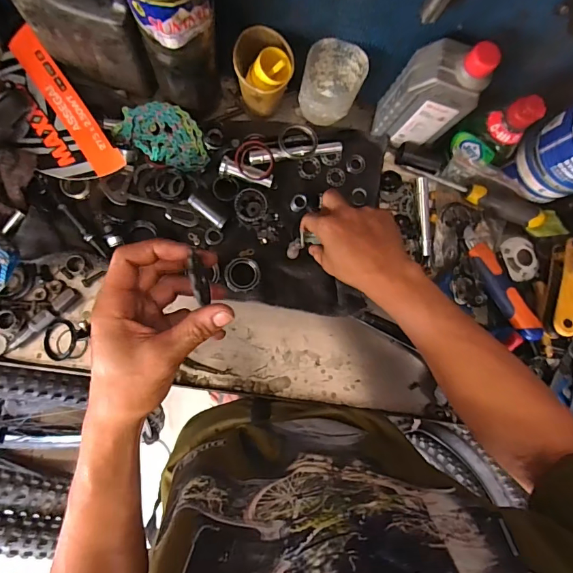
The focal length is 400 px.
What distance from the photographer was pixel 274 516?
0.29m

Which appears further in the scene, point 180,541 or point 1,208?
point 1,208

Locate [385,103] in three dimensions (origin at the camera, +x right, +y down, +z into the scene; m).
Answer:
(0.128, -0.235, 0.524)

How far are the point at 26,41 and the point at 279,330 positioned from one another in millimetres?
467

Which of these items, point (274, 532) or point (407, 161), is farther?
point (407, 161)

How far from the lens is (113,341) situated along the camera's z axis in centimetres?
28.1

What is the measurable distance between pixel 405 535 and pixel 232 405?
309 mm

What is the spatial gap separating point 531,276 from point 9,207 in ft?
2.25

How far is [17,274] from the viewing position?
19.49 inches

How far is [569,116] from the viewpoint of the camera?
453 mm

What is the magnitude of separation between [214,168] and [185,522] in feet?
1.29

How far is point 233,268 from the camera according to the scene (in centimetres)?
50.3

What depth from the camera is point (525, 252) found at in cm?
58.6

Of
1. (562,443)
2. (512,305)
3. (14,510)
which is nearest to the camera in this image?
(562,443)

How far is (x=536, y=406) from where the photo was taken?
0.34 m

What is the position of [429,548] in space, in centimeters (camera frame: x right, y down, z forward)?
(8.1, 14.8, 22.8)

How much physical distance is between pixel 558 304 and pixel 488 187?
0.584ft

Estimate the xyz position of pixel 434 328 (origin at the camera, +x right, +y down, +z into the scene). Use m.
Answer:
(0.144, 0.040, 0.395)

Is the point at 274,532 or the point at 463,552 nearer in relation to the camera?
the point at 463,552

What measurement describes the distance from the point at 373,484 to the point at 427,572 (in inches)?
3.86

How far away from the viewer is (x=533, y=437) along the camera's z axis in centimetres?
34.5

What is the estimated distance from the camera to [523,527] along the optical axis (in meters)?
0.25

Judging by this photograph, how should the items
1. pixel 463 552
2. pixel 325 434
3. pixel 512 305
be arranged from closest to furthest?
pixel 463 552 < pixel 325 434 < pixel 512 305
